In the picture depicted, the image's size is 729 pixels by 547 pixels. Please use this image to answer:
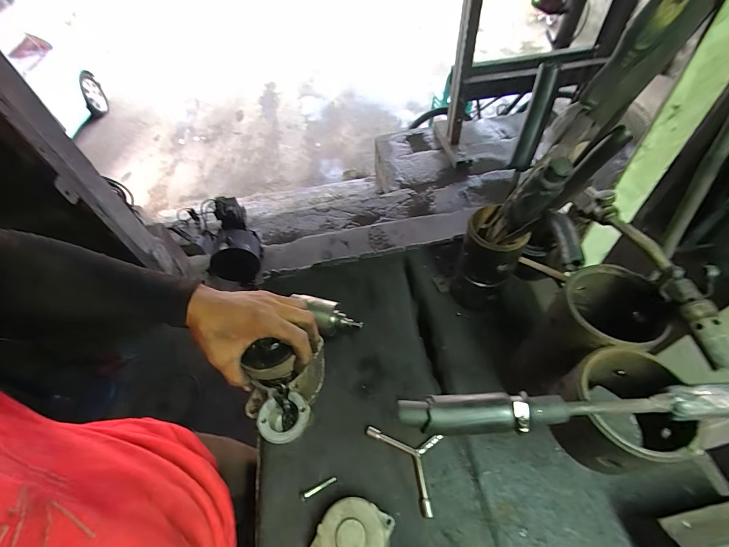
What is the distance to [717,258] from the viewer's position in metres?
1.462

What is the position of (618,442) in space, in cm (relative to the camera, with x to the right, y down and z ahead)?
(18.9, 12.6, 25.8)

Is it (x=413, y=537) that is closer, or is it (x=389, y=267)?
(x=413, y=537)

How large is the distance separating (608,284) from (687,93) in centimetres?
19.2

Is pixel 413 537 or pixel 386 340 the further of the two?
pixel 386 340

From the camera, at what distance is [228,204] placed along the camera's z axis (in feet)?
5.338

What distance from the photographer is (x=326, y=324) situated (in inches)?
22.52

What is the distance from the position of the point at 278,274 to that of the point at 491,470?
47.6 cm

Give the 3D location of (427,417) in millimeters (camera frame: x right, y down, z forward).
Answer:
(49, 113, 272)

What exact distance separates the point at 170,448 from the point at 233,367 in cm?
18.5

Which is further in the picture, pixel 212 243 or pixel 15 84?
pixel 212 243

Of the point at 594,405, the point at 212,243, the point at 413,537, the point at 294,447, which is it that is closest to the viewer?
the point at 594,405

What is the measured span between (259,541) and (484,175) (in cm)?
245.8

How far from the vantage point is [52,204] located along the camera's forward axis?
41.03 inches

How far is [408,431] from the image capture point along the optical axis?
48.3 centimetres

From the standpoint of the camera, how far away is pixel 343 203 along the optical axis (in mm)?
2728

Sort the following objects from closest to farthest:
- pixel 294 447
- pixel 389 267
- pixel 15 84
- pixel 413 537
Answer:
pixel 413 537 < pixel 294 447 < pixel 389 267 < pixel 15 84

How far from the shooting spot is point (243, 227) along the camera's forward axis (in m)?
1.684

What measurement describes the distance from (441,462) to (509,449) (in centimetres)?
9.2

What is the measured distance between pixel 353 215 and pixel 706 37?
2.099 m

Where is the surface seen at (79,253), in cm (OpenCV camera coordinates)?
(-30.6, -2.1, 37.2)

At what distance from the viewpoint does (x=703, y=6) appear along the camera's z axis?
0.928 ft
